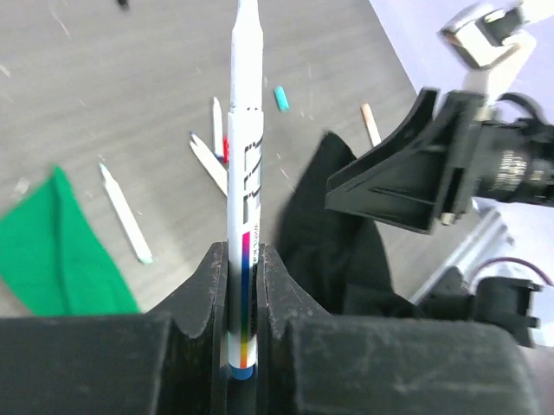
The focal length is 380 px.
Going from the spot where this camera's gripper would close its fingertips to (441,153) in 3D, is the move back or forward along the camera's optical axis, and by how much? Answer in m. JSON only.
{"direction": "forward", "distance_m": 0.120}

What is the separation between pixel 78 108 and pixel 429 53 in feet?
2.062

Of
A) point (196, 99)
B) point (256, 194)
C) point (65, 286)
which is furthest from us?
point (196, 99)

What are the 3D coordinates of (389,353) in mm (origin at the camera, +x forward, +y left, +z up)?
(33, -10, -13)

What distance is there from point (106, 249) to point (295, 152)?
28.5cm

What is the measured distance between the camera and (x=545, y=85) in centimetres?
63.3

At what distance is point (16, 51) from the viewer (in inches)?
14.02

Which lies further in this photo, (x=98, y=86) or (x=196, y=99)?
(x=196, y=99)

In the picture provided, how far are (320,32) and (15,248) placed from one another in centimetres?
53.9

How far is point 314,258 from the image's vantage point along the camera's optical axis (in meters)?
0.483

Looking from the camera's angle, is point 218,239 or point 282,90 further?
point 282,90

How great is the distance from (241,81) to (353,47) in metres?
0.628

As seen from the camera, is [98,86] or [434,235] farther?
[434,235]

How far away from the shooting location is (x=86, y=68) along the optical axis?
39.3cm

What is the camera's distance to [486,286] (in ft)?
1.704

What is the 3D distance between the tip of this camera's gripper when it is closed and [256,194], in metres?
0.047

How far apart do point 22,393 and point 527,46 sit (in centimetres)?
32.2

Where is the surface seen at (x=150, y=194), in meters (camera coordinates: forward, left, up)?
(0.402, 0.140, 0.014)

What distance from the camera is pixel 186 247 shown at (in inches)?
16.23

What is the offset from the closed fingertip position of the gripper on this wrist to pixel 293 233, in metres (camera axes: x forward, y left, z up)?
(0.334, -0.036, -0.014)

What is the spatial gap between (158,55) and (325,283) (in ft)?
1.147

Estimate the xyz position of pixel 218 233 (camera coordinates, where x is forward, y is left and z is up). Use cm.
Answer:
(43.8, 6.9, -3.1)

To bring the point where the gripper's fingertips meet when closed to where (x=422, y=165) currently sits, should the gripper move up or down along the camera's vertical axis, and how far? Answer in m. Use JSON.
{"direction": "up", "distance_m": 0.049}

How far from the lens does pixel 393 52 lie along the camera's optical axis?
28.31 inches

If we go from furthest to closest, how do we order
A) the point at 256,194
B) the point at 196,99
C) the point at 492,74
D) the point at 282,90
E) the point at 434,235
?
the point at 434,235, the point at 282,90, the point at 196,99, the point at 492,74, the point at 256,194

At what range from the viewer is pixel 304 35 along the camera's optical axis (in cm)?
59.7

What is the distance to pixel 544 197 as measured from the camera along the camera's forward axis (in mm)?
288
